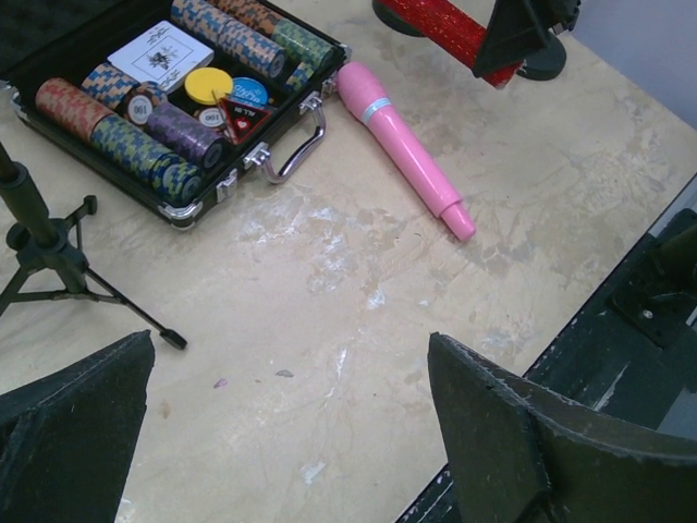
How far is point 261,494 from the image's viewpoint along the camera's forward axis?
0.342 metres

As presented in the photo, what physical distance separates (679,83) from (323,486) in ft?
2.392

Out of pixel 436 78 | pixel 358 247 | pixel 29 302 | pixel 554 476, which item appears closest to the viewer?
pixel 554 476

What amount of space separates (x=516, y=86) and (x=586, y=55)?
0.536 ft

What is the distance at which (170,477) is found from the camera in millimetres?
331

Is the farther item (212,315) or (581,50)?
(581,50)

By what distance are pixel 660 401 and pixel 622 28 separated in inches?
21.18

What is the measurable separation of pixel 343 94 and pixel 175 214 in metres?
0.244

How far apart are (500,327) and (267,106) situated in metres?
0.327

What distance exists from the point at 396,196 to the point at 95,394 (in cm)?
42.7

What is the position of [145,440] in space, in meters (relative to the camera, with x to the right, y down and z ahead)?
(-0.152, 0.134, 0.337)

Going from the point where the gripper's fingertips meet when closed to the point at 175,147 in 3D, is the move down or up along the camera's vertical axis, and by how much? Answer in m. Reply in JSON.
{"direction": "up", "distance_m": 0.132}

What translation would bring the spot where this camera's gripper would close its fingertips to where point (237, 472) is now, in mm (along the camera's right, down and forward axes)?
(-65, 133, 197)

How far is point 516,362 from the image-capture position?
0.446 metres

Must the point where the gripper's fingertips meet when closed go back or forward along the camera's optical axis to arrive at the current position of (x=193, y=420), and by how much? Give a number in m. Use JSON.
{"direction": "forward", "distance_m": 0.206}

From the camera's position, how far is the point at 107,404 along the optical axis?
4.28 inches

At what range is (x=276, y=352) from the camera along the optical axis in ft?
1.291

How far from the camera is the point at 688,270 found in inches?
19.04

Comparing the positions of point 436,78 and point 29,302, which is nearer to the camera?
point 29,302

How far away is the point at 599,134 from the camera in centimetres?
63.4

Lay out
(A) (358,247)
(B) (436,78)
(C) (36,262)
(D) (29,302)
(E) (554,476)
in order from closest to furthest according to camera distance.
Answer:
(E) (554,476), (C) (36,262), (D) (29,302), (A) (358,247), (B) (436,78)

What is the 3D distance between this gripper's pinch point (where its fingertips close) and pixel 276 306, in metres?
0.270

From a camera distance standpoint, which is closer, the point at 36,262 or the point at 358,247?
the point at 36,262

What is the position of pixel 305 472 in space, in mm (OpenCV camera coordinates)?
(-34, 162, 356)

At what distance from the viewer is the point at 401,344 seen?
0.426 meters

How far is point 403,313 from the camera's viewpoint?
17.34 inches

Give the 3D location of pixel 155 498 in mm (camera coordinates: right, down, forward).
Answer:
(-139, 170, 322)
